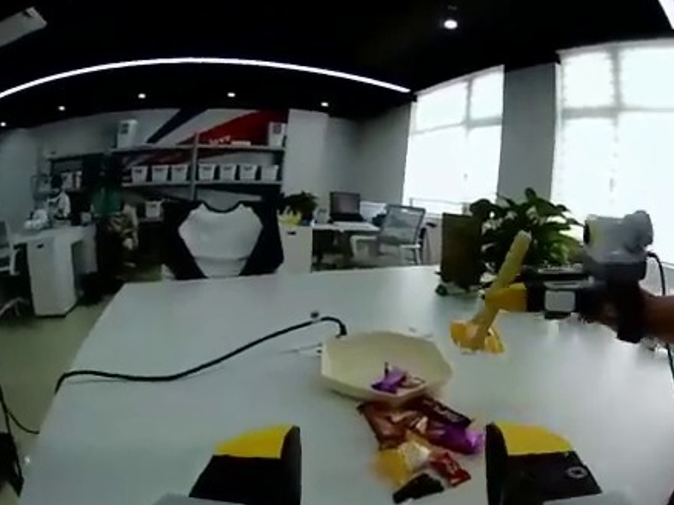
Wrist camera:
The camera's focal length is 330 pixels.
The estimated depth of the orange snack packet seen at x=471, y=334 from the camera is 32cm.
The real-world distance between the white table seen at x=171, y=458 and the orange snack packet seen at x=471, y=334 is approximately 37cm.
Looking through the camera, the white table seen at x=171, y=458 is about 27cm away.
Point x=483, y=163 lies at roughly 300cm from the camera.
Of the two, point x=402, y=328 and point x=462, y=270, the one nearest the camera is point x=402, y=328.
The distance from the camera to point x=399, y=156 is 442cm.
Along the camera's viewing axis, point x=634, y=430 is 26cm out.
Weighing point x=143, y=268 against point x=260, y=117 for camera distance, the nearer is point x=143, y=268.
